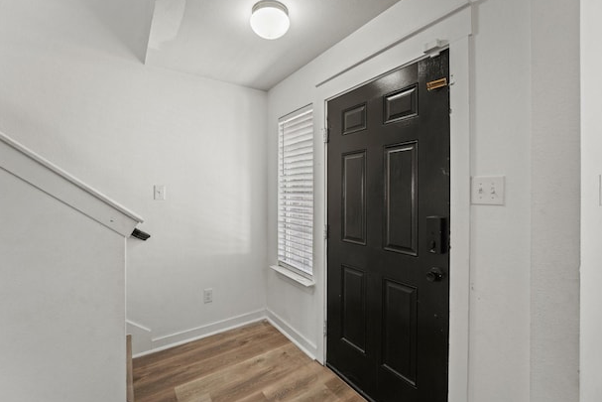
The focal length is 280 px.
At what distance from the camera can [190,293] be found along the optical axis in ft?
8.05

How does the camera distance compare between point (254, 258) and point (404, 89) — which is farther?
point (254, 258)

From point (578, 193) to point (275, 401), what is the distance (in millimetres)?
1830

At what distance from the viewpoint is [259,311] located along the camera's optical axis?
2820 millimetres

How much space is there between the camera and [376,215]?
165cm

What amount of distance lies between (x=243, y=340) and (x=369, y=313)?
126 cm

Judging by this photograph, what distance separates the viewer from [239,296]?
8.89 feet

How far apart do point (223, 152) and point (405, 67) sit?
1.73 meters

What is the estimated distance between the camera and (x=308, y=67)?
2192 mm

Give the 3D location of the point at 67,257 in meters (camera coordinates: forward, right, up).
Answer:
(1.17, -0.99, -0.24)

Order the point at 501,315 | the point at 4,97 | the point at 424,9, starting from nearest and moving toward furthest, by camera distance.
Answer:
the point at 501,315
the point at 424,9
the point at 4,97

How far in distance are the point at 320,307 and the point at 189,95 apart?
2.09 meters

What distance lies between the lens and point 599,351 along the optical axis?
1095 mm

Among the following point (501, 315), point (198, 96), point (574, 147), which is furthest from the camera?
point (198, 96)

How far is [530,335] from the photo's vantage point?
1.03 meters

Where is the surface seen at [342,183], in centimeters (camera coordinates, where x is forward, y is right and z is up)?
(191, 29, 12)

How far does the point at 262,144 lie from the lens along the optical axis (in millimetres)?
2818

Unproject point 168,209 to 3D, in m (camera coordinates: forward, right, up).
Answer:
(2.33, -1.12, -0.07)

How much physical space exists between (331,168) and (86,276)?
1503 millimetres

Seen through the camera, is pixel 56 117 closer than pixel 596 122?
No

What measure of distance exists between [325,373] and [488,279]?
1352 mm

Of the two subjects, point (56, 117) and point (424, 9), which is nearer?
point (424, 9)

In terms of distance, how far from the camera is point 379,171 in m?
1.62
